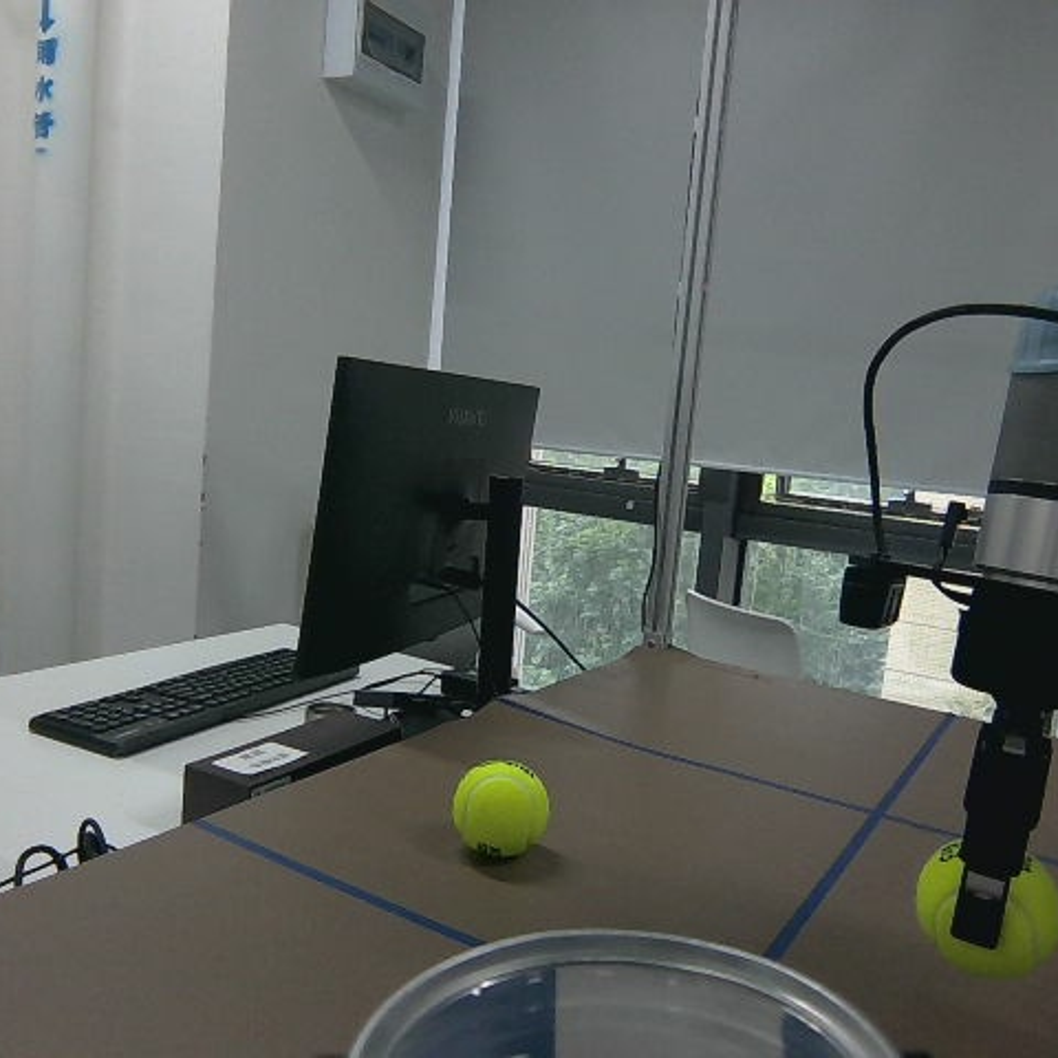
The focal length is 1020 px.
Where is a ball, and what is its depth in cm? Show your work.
Location: (499, 799)
Endpoints: (452, 810), (549, 810)
Apparent size = 549 - 452 = 97 px
True size ≈ 6.8 cm
Depth = focal length * true size / apparent size = 1020 * 6.8 / 97 = 71.5 cm
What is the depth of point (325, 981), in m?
0.557
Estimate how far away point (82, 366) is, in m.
2.326
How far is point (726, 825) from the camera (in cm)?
82.1
